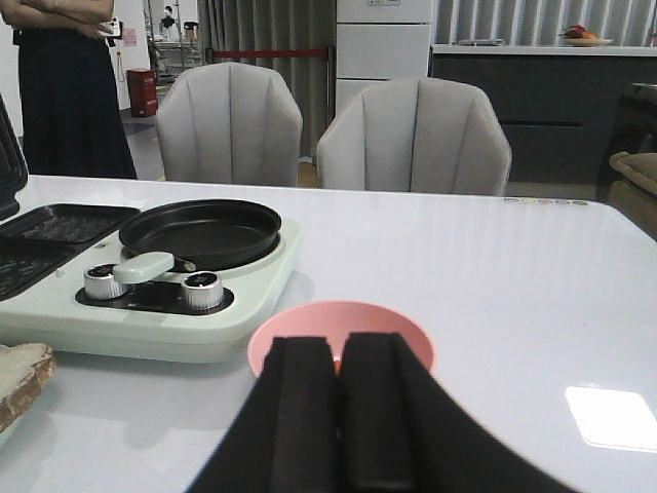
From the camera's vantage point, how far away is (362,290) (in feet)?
1.84

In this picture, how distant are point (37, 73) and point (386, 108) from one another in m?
1.57

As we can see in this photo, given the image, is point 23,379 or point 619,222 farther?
point 619,222

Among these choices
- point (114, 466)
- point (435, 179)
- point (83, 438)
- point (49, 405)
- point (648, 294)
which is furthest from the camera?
point (435, 179)

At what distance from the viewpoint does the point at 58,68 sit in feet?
6.82

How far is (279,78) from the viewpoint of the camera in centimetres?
176.7

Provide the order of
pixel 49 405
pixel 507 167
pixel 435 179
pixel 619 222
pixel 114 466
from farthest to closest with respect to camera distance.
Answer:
pixel 435 179
pixel 507 167
pixel 619 222
pixel 49 405
pixel 114 466

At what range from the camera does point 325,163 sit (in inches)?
50.12

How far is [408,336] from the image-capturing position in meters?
0.39

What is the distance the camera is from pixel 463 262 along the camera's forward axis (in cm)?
63.3

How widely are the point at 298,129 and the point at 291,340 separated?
1625 millimetres

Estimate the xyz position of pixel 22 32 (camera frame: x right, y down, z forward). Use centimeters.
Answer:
(-123.0, -81.9, 206.3)

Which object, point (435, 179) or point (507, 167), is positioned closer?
point (507, 167)

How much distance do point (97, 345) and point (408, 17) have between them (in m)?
2.97

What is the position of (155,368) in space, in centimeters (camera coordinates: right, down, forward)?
(-14.3, 11.2, 42.8)

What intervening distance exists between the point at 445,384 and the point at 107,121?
2.21 m

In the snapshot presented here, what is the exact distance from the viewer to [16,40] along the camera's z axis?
2.09 meters

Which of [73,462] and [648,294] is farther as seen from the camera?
[648,294]

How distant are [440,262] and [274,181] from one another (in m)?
1.22

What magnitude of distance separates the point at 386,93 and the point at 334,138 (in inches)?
7.54

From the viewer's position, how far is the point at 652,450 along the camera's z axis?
0.35 metres

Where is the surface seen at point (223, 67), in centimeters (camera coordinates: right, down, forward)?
(-35.9, -58.7, 178.1)

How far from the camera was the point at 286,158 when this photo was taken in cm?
172.9
